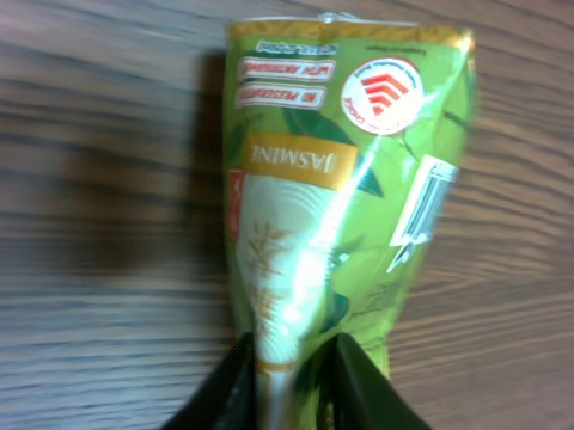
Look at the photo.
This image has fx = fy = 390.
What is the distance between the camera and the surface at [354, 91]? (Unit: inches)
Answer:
Roughly 2.9 inches.
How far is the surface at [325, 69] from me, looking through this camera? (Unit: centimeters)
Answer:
Around 7.7 centimeters.
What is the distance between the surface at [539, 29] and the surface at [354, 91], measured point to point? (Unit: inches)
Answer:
My estimate is 5.5 inches.
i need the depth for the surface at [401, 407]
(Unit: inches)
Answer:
2.4 inches or so.
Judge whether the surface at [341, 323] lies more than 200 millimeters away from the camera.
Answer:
No
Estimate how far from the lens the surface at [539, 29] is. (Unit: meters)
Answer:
It's about 0.162 meters away.
